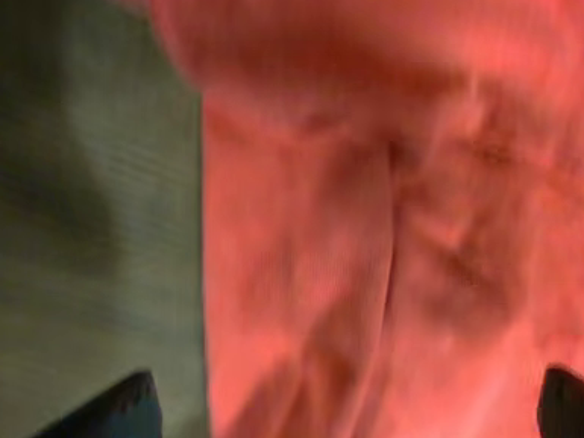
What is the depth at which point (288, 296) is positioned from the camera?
4.98 inches

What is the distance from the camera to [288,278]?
12.5 cm

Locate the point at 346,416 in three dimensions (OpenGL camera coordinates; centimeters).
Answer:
(1.5, -5.5, -13.6)

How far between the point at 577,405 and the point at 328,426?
7.8 cm

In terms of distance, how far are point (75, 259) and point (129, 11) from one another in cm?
5.7

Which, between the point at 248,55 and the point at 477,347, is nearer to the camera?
the point at 248,55

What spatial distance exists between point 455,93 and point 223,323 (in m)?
0.081

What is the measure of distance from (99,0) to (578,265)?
0.135 metres

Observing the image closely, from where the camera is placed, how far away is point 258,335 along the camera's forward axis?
0.129m

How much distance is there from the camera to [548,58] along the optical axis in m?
0.114

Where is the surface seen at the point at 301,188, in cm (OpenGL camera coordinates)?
(0.3, 0.7, -11.9)

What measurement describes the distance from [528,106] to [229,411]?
11.1 cm

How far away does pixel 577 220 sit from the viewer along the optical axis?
12.6 cm

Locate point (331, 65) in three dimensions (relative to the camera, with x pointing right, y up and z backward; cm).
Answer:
(0.9, 3.5, -11.2)

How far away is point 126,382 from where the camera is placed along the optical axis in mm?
89

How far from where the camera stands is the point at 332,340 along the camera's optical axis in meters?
0.131

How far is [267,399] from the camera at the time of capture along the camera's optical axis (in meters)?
0.134

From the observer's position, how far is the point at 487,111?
0.382 feet

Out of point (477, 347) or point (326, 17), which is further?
point (477, 347)

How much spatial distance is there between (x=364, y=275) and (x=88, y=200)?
0.068 m
